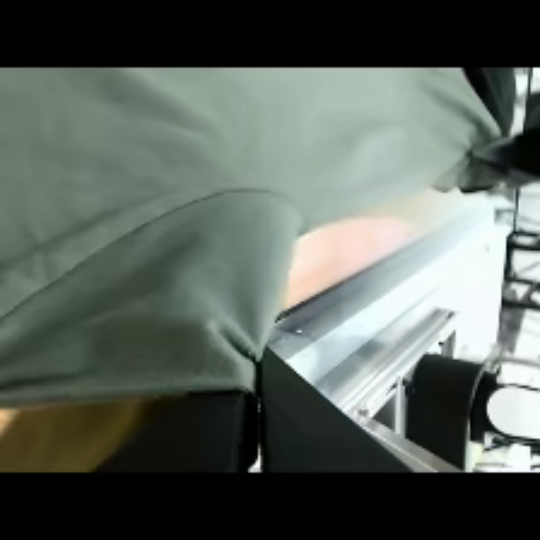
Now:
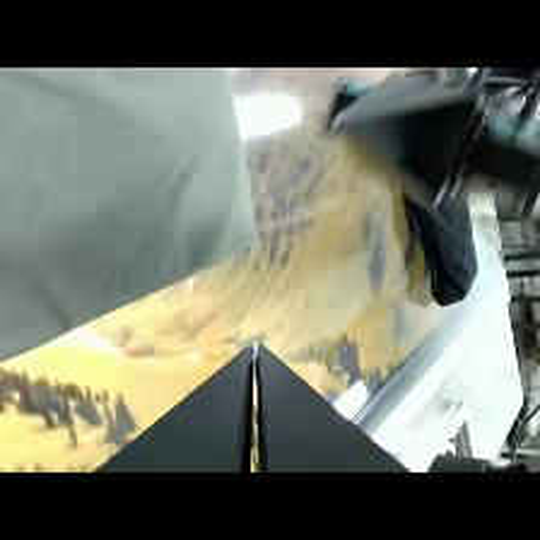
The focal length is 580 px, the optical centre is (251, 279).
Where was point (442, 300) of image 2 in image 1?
[466, 186]
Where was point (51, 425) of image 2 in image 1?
out of view
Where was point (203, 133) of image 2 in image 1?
out of view
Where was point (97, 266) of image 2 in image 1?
out of view
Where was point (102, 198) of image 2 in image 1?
out of view
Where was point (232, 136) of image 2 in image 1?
out of view
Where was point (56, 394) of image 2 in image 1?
out of view
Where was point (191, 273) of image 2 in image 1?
out of view
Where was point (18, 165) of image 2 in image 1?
out of view
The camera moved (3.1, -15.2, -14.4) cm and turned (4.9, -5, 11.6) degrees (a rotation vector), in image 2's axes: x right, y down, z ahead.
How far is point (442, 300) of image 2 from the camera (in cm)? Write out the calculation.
Match in image 1: (466, 186)
Lens distortion: small
Without the rotation = (466, 186) rotated by (-4.9, 5, -11.6) degrees = (503, 186)
Disparity in y = 186 − 300 = -114 px
Pixels from centre = 186 − 279 = -93 px
Depth = (focal length × move down − pixels from centre × move ahead) / disparity = (580 × (-15.2) − (-93) × (-14.4)) / (-114) = (-8816 − 1339.2) / (-114) = -10155.2 / (-114) = 89.1 cm
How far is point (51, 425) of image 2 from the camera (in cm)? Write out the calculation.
Match in image 1: out of view, so can't triangulate
Depth ≈ 38.0 cm
